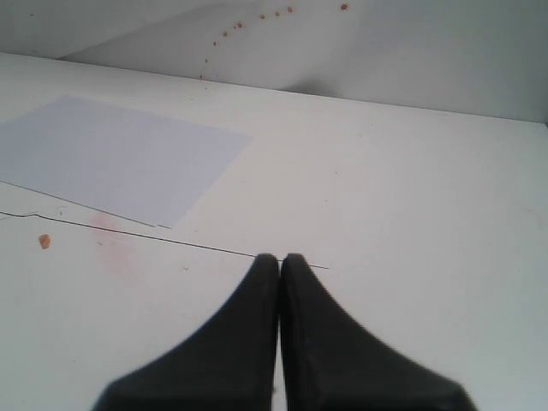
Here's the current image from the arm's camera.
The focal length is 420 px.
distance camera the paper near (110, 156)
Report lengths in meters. 0.503 m
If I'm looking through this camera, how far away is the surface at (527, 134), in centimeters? 62.3 cm
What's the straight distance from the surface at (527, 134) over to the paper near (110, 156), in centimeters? 57.8 cm
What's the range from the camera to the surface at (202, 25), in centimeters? 67.1 cm
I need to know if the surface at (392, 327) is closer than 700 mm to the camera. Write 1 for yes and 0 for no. 1
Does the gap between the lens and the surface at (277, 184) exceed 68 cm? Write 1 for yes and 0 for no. 0
